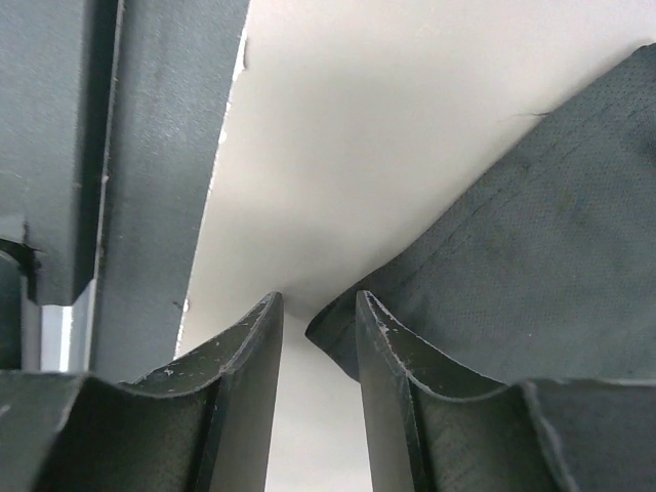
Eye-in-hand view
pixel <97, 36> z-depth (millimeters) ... 118
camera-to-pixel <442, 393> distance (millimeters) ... 67
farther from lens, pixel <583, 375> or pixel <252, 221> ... pixel <583, 375>
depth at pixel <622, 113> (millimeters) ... 126
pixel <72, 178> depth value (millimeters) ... 133
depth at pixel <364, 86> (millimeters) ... 123
